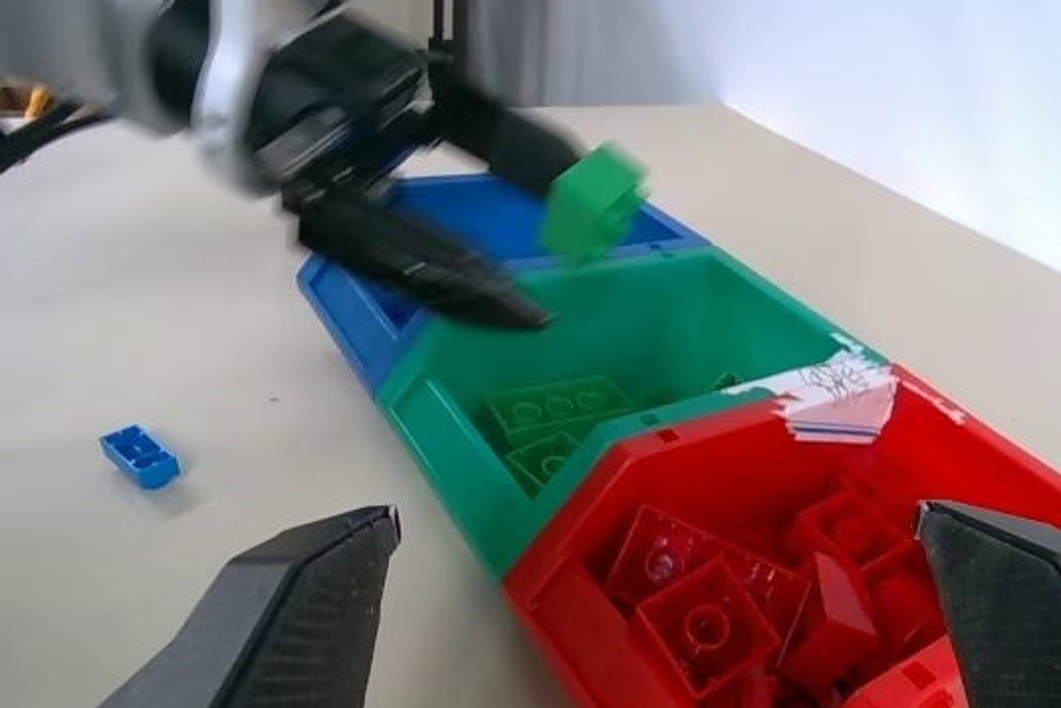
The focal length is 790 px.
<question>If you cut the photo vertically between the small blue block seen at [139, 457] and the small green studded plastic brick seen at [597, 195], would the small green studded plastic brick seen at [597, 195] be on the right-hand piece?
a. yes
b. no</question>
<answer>a</answer>
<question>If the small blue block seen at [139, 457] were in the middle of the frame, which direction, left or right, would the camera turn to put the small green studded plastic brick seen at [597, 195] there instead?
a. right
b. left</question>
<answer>a</answer>
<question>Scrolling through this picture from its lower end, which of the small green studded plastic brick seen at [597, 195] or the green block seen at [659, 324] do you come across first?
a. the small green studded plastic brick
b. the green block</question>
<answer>b</answer>
